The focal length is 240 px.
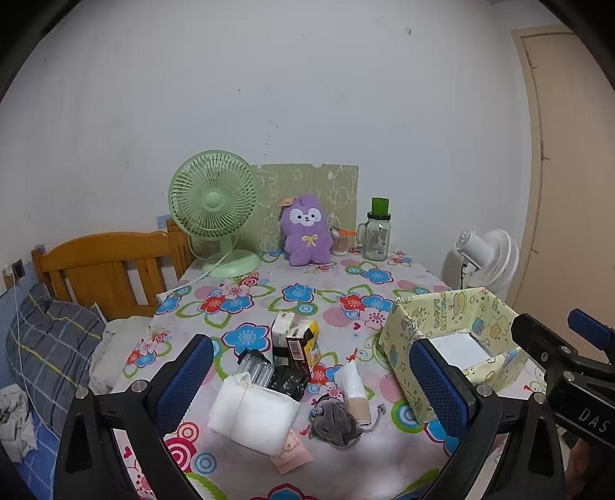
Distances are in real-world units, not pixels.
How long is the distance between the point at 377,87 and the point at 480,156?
555 millimetres

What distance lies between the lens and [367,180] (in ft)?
2.44

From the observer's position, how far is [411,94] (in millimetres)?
629

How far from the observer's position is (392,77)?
596mm

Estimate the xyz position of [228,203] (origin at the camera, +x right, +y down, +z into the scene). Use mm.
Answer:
(-183, -148, 497)

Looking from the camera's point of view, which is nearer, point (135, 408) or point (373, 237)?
point (135, 408)

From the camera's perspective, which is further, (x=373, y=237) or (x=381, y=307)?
(x=373, y=237)

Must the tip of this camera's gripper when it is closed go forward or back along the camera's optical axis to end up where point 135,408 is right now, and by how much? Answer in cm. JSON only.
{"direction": "back", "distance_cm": 8.2}

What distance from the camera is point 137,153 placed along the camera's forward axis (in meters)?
0.56

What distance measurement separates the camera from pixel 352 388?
26.9 cm

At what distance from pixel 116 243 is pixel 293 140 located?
0.71m

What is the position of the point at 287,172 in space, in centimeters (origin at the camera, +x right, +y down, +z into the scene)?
(-7.1, -30.1, 69.7)

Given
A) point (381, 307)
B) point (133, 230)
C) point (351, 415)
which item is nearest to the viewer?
point (351, 415)

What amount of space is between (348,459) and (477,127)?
1188 millimetres

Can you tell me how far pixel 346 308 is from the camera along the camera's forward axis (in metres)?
0.47

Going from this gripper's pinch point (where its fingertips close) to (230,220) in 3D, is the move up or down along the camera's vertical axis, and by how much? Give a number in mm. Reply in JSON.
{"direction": "up", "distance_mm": 148}

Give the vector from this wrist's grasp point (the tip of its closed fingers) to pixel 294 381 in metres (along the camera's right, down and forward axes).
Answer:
(-0.019, 0.099, 0.130)

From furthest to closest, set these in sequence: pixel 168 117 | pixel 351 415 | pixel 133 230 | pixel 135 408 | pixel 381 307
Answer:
pixel 133 230
pixel 168 117
pixel 381 307
pixel 351 415
pixel 135 408

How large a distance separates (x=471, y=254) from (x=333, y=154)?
61.8 centimetres

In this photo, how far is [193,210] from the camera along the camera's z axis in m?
0.48

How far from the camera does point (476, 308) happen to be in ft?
1.12

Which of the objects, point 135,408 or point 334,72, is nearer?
point 135,408

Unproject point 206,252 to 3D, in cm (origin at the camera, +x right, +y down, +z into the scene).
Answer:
(-35.1, -5.5, 74.7)

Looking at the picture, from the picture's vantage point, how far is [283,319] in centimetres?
32.0

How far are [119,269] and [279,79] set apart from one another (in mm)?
862

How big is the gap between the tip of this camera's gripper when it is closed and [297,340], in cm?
15.9

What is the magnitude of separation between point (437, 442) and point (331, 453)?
0.13 m
